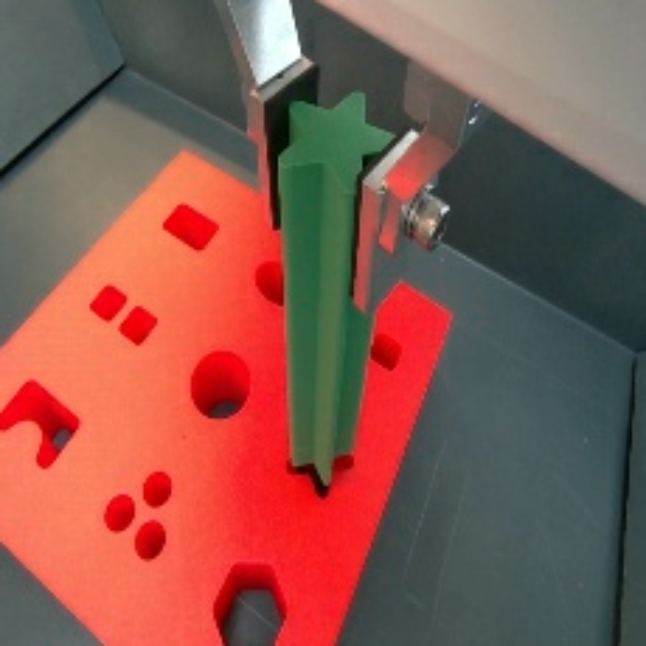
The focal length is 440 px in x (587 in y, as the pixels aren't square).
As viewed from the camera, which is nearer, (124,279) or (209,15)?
(124,279)

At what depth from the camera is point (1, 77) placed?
1.234 ft

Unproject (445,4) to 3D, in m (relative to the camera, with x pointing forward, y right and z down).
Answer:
(0.073, 0.020, -0.039)

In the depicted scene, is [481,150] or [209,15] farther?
[209,15]

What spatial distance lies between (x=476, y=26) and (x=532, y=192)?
30.3cm

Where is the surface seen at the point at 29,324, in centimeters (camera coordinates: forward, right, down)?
(25.8, -17.9, 0.1)

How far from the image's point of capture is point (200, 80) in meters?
0.428

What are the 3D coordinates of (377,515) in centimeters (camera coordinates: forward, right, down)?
(23.2, 2.9, 7.7)

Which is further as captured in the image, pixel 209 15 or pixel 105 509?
pixel 209 15

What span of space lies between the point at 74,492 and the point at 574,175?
355 millimetres

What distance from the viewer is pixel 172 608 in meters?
0.200

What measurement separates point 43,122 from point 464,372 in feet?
1.356

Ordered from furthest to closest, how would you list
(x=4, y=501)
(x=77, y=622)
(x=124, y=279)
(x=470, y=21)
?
(x=124, y=279), (x=77, y=622), (x=4, y=501), (x=470, y=21)

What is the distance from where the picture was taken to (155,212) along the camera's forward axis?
0.309 meters

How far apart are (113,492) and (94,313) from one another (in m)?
0.091

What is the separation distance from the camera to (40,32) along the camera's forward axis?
0.402 metres

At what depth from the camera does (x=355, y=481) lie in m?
0.239

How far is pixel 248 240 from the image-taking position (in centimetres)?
30.8

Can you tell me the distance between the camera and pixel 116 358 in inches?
10.03

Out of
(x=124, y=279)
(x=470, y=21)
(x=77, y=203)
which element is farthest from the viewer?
(x=77, y=203)

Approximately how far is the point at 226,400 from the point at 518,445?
208mm

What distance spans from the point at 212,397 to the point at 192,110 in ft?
0.860

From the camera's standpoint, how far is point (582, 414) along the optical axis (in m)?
0.335
